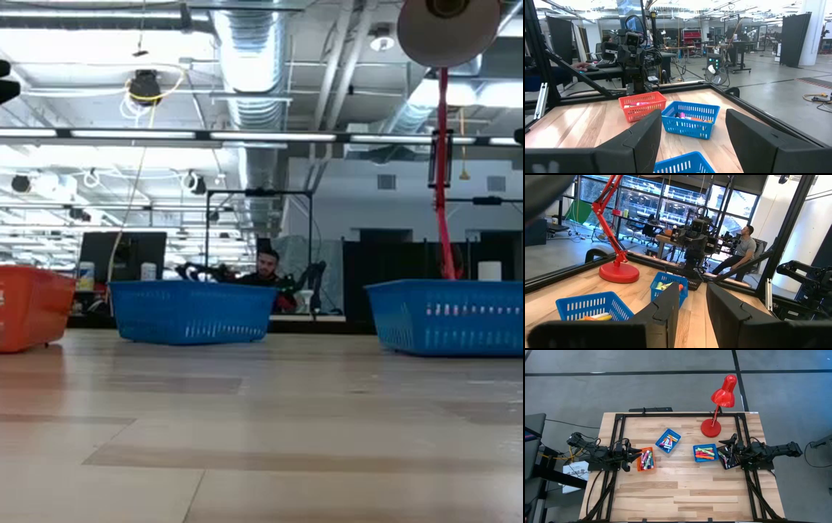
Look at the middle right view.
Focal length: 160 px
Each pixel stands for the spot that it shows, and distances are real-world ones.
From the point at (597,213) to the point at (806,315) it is 1.03 m.
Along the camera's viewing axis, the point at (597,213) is 0.59 m out.
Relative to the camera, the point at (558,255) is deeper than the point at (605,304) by 2.30 m.
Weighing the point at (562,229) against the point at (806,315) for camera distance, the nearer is the point at (806,315).
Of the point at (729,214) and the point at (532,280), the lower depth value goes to the point at (532,280).
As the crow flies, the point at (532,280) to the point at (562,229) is 3.85 m.
